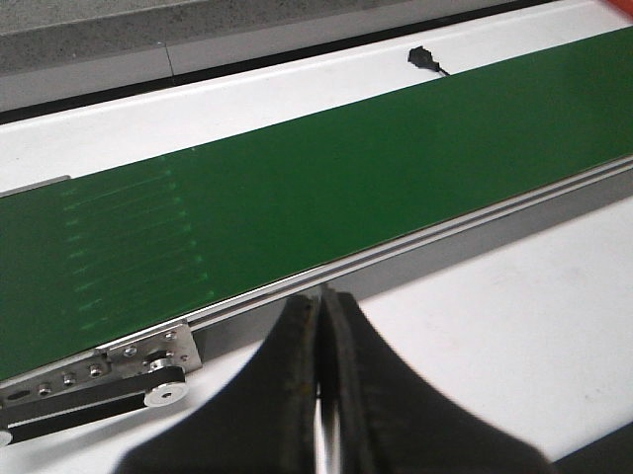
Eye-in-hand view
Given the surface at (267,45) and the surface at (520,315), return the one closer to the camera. the surface at (520,315)
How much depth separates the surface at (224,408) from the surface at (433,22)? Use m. 0.572 metres
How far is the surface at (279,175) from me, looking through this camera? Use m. 0.378 metres
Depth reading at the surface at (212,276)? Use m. 0.320 metres
